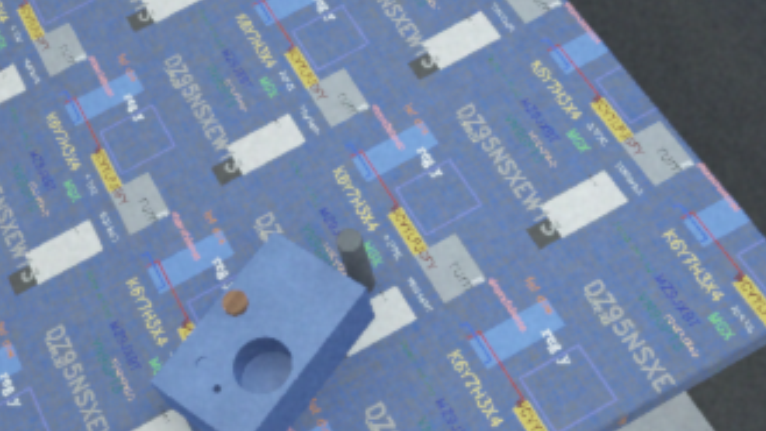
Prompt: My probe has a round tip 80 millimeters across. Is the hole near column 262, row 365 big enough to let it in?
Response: No

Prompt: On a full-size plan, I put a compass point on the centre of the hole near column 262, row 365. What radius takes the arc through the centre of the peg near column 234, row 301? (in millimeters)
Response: 61

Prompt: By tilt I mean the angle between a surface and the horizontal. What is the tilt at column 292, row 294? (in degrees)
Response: 0

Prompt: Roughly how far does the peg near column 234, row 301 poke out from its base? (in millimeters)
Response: 7

